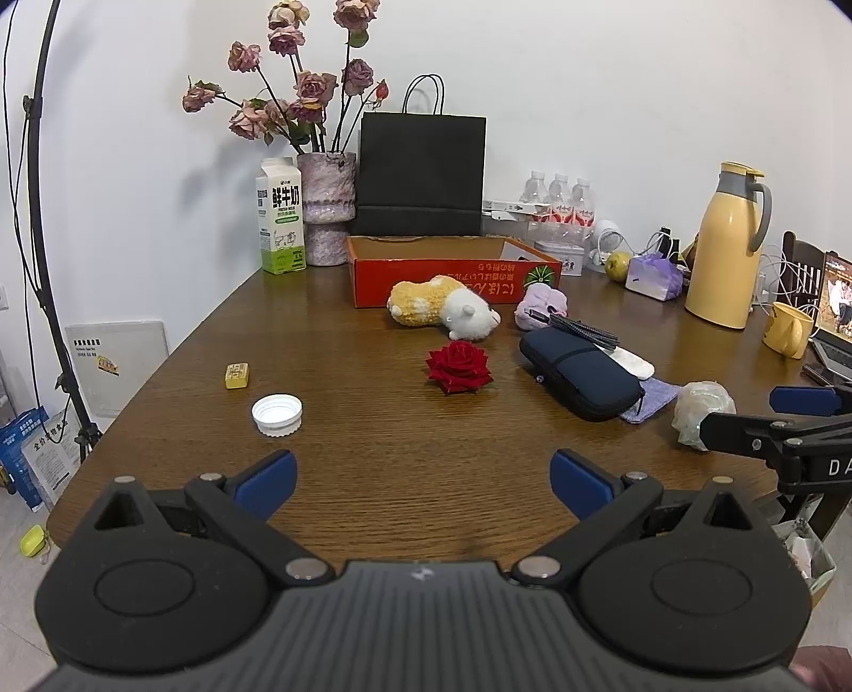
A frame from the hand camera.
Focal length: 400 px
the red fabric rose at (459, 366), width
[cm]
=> 5.8 centimetres
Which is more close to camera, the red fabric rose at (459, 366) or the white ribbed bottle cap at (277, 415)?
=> the white ribbed bottle cap
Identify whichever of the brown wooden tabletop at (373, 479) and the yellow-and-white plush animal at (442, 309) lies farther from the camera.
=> the yellow-and-white plush animal
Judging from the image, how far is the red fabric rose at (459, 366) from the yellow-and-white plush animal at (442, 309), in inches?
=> 5.5 inches
